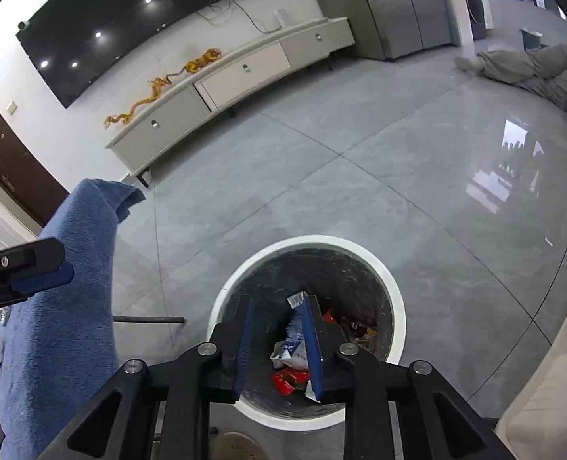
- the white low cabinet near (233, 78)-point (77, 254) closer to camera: point (77, 254)
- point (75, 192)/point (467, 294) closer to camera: point (75, 192)
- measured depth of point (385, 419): 4.7 centimetres
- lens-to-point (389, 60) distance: 129.8 centimetres
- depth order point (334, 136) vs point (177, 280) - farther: point (334, 136)
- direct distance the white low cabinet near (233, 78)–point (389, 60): 108.5 centimetres
